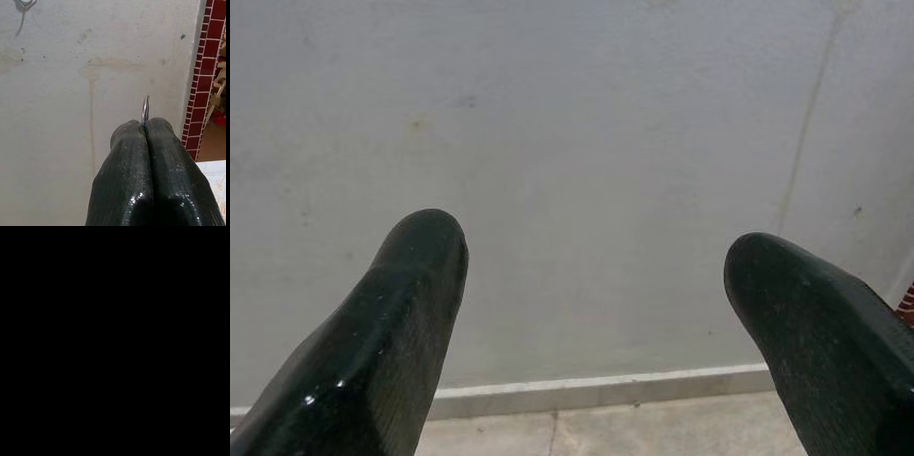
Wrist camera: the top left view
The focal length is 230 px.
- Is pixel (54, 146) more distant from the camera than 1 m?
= no
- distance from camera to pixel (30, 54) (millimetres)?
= 564
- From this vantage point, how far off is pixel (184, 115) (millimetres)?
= 689
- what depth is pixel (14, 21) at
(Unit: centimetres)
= 53.1
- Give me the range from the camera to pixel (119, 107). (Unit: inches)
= 25.9
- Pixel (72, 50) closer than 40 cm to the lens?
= no
